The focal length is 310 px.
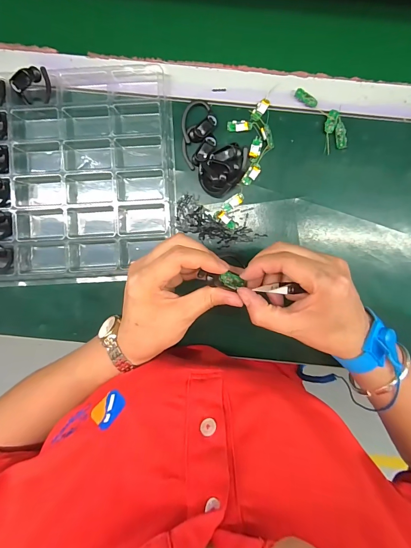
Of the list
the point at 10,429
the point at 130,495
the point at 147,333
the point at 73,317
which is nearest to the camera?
the point at 130,495

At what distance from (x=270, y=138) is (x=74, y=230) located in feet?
0.83

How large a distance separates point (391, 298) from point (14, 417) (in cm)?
42.1

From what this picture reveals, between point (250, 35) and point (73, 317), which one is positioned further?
point (250, 35)

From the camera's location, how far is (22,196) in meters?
0.36

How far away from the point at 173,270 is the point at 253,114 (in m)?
0.22

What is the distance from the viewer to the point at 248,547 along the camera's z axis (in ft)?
0.59

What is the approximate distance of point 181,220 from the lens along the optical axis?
0.36 metres

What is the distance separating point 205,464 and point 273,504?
0.05 meters

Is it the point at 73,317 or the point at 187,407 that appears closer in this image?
the point at 187,407

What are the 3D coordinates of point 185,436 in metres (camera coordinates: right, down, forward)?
(-0.014, 0.112, 0.234)

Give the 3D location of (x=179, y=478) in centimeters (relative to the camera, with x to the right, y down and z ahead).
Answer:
(-1.6, 12.8, 21.6)

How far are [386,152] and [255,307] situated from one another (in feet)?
0.85

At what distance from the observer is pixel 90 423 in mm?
242

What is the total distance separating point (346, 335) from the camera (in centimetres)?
25.6

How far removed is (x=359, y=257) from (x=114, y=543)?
33.1 cm

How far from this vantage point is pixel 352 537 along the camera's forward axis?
8.21 inches

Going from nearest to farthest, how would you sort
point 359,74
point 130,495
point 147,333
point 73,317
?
point 130,495 < point 147,333 < point 73,317 < point 359,74

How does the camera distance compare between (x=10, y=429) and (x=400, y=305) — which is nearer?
(x=10, y=429)

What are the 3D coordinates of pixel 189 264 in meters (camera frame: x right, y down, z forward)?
(-0.012, -0.009, 0.239)

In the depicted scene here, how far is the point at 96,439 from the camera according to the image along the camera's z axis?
0.23 m

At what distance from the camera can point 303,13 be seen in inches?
26.84

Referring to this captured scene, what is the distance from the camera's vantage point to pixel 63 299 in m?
0.38
